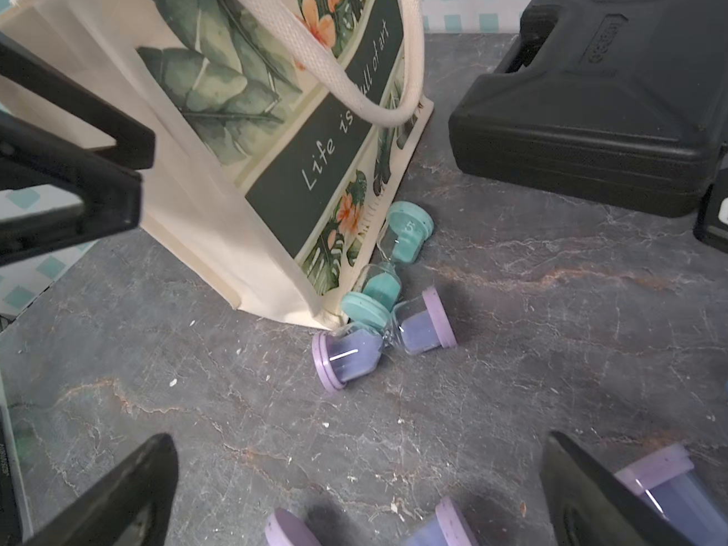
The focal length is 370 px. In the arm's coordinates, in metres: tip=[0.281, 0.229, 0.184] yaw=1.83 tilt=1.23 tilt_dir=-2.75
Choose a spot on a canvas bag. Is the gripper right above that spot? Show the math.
Canvas bag: pixel (270, 183)
Where the gripper would land: (451, 536)
Offset right in the image ~ -0.074 m
Offset up in the image ~ 0.166 m
Image right, in the arm's axes = (cos(yaw), sin(yaw)) = (cos(1.83), sin(1.83)) = (-0.256, 0.967)
Image up, in the arm's axes = (-sin(yaw), cos(yaw)) = (-0.967, -0.256)
Move = offset right * image right + offset up * image up = -0.074 * (-0.256, 0.967) + 0.166 * (-0.967, -0.256) = (-0.142, -0.114) m
Target = tip + move = (0.281, 0.229) + (-0.142, -0.114) = (0.139, 0.115) m
Distance to move = sqrt((-0.142)**2 + (-0.114)**2) = 0.182 m
Lined up (within 0.02 m)? 0.182 >= 0.02, so no
